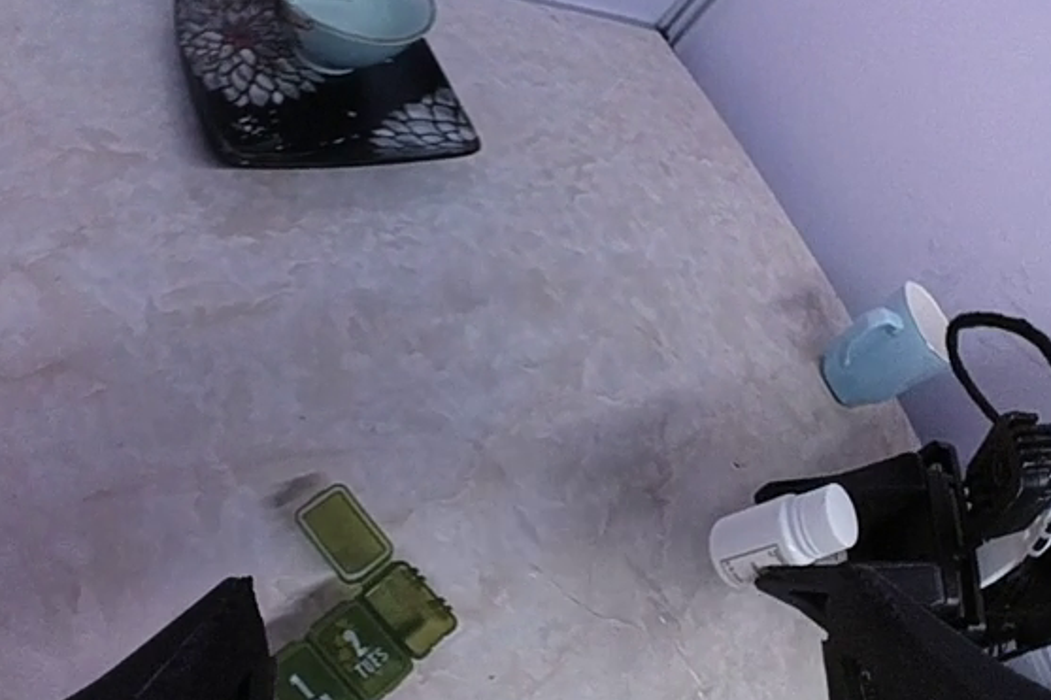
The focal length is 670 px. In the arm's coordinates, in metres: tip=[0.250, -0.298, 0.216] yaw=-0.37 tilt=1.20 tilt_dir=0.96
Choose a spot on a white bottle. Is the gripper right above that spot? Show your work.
White bottle: pixel (793, 531)
Going straight down, the gripper lands at: (295, 677)
Error right in the picture: about 0.162 m
Error up in the picture: about 0.056 m
Picture right, in the arm's axes = (cos(yaw), sin(yaw)) = (cos(-0.37), sin(-0.37)) = (0.932, -0.362)
Picture up, in the arm's axes = (-sin(yaw), cos(yaw)) = (0.362, 0.932)
Move = error right * picture right + error up * picture up = 0.162 * (0.932, -0.362) + 0.056 * (0.362, 0.932) = (0.171, -0.006) m
New position = tip + move = (0.250, -0.298) + (0.171, -0.006) = (0.421, -0.304) m
Distance to move = sqrt(0.171^2 + (-0.006)^2) = 0.171 m
Lined up (within 0.02 m)? 0.171 >= 0.02, so no
